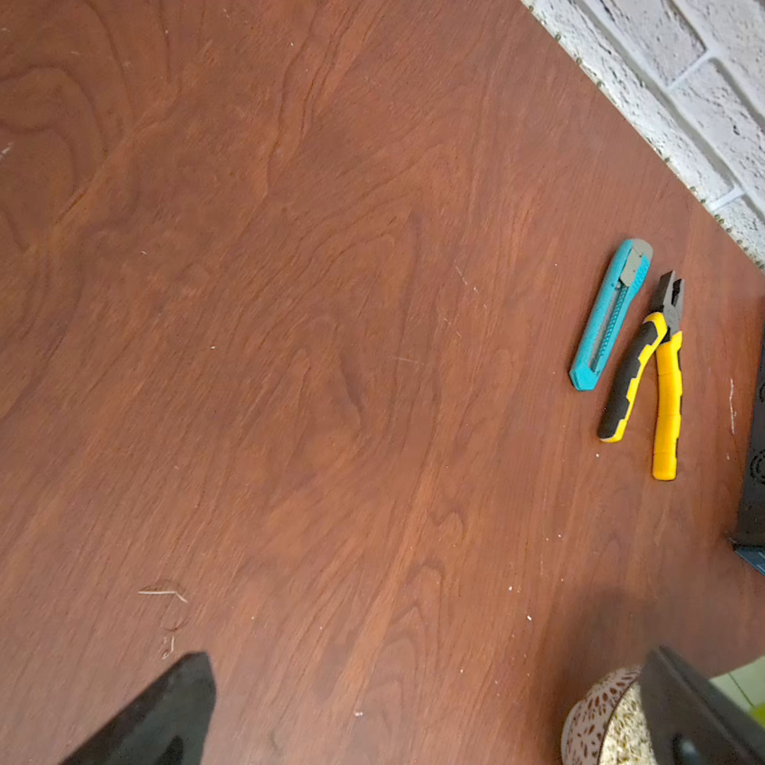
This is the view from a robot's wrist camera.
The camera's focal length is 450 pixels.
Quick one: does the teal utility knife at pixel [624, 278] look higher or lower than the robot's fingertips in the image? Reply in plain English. The teal utility knife at pixel [624, 278] is higher in the image.
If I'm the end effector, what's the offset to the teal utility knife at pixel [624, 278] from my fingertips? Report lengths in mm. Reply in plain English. To bring the fingertips to the teal utility knife, the gripper must move 160 millimeters right, 13 millimeters up and 314 millimeters forward.
